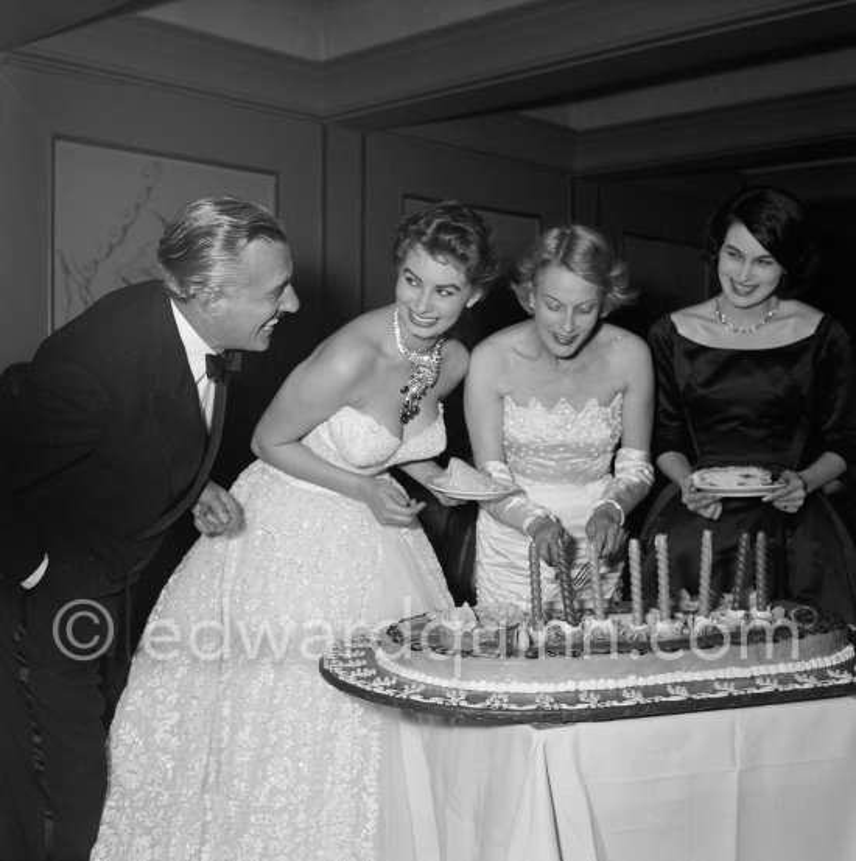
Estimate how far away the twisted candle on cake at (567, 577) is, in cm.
248.2
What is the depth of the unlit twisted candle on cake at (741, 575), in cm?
263.3
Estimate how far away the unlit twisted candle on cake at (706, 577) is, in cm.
254.5
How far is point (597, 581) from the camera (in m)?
2.467
